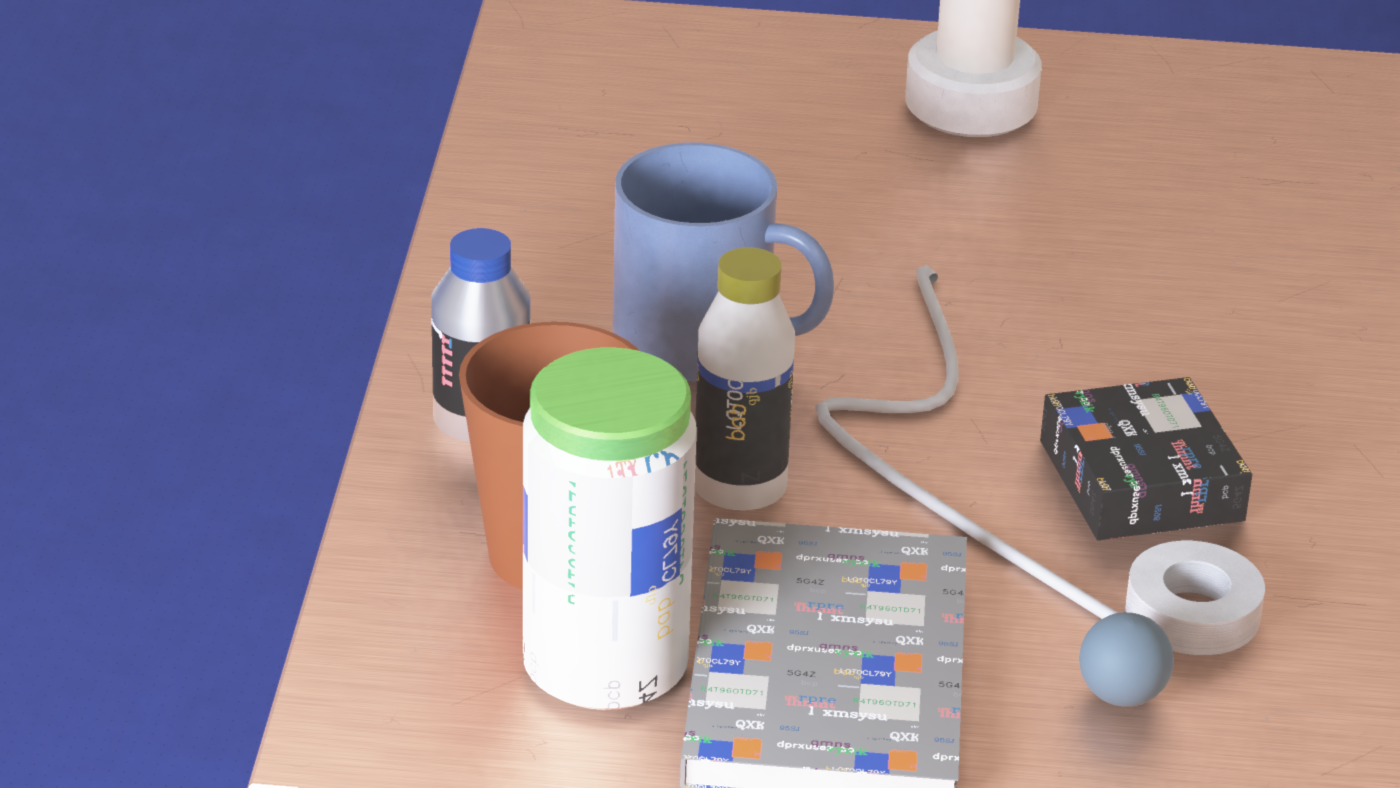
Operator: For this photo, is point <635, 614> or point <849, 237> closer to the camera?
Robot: point <635, 614>
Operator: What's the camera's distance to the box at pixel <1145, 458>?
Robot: 1.69 m
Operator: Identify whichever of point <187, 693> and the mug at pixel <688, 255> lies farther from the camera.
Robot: point <187, 693>
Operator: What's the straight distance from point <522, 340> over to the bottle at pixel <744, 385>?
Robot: 0.11 m
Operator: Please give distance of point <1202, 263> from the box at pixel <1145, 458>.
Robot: 0.24 m
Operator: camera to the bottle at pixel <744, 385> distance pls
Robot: 1.65 m
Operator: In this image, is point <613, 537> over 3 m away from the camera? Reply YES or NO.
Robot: NO
